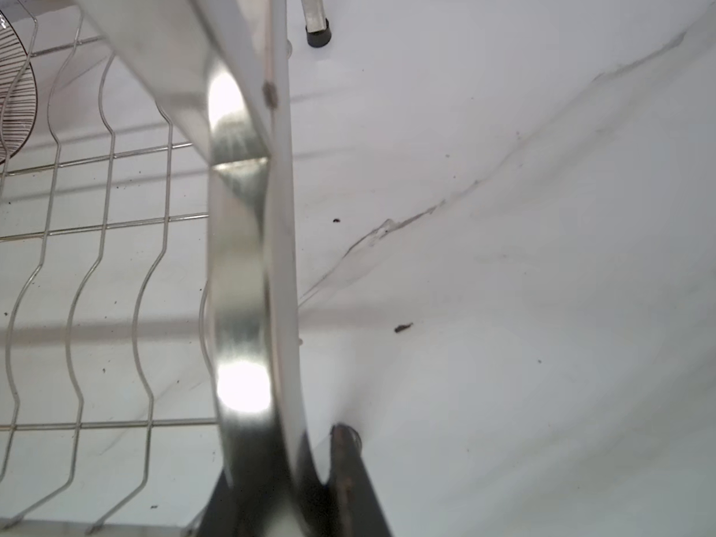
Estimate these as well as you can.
> the depth at the point at x=339, y=472? Reply in plain English.
Approximately 7.9 cm.
> depth of the point at x=537, y=335
Reply in plain English.
Somewhere near 20.4 cm.
> Let me check the distance from the point at x=399, y=82 to the point at x=339, y=472. Reply in plain English.
Straight line: 21.4 cm.
> Let me check the distance from the point at x=537, y=335 to the point at x=555, y=163. Reply in plain English.
8.4 cm or so.
> From where this photo was taken, how far away is the point at x=399, y=82? Reply in plain English.
The depth is 23.6 cm.
> Which one is closer up, the point at x=531, y=346 or the point at x=251, y=452? Reply in plain English.
Looks like the point at x=251, y=452.
> The point at x=531, y=346 to the point at x=2, y=337, how far? Reply in plain English.
Roughly 30.1 cm in a straight line.
